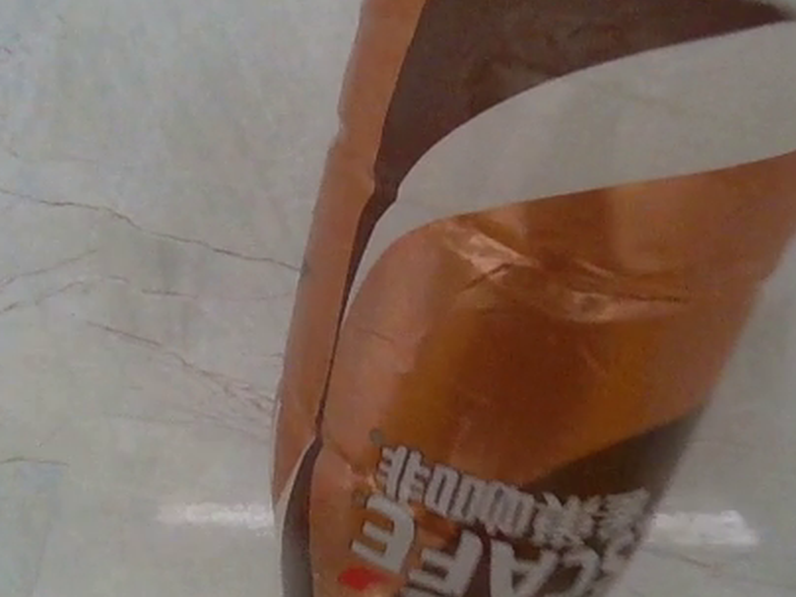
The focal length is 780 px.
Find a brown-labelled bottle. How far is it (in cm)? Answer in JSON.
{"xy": [532, 389], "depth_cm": 8.2}
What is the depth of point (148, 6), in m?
0.14
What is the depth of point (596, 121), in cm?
7.0
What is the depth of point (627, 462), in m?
0.09
